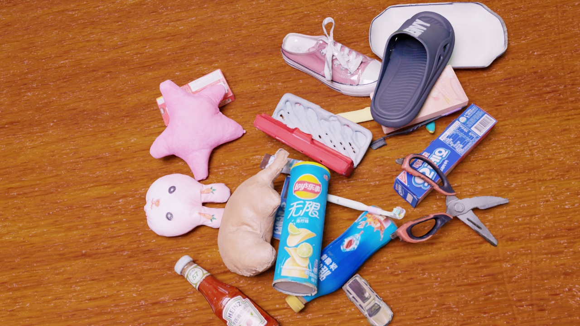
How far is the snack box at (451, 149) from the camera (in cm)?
73.9
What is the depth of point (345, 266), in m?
0.657
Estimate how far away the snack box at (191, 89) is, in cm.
87.6
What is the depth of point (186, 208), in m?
0.749
